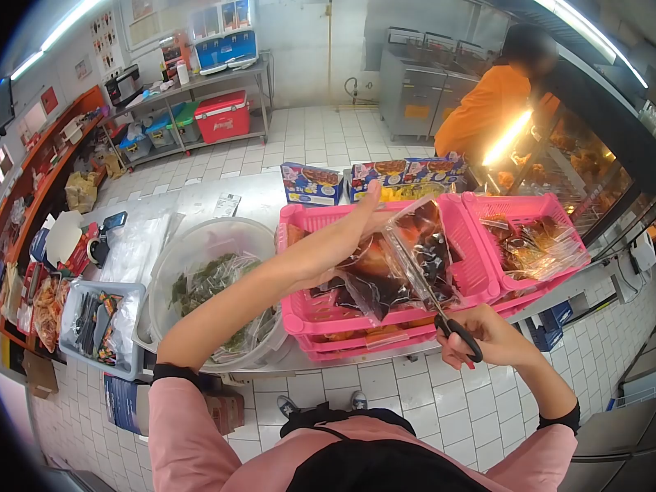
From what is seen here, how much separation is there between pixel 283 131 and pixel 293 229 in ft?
8.374

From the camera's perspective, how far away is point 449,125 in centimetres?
98.9

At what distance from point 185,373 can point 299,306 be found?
184mm

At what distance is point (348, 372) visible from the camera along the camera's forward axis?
4.182ft

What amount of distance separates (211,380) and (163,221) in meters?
0.991

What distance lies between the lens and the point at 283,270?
21.8 centimetres

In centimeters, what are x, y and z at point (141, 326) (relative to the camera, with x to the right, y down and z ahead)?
(-51.7, 21.9, 52.3)

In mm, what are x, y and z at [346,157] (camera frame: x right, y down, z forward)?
(157, -814, 2226)

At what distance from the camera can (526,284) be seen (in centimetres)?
28.6

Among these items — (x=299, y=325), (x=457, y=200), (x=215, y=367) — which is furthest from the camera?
(x=457, y=200)

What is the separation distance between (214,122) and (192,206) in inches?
63.34

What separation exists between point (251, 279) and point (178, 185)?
2.448 meters

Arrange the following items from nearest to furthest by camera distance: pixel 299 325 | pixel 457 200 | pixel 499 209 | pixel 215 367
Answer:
pixel 299 325, pixel 215 367, pixel 457 200, pixel 499 209

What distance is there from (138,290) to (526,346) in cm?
86.5

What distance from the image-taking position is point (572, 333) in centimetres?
119.8

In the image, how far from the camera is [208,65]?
64.35 inches

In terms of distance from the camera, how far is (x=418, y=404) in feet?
3.691

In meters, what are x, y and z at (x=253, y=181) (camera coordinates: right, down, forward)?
(-0.287, -0.243, 0.914)

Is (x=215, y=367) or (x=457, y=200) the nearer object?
(x=215, y=367)

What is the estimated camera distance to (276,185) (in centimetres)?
89.8

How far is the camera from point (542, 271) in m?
0.297

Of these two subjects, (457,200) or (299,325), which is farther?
(457,200)

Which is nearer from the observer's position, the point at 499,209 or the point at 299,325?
the point at 299,325
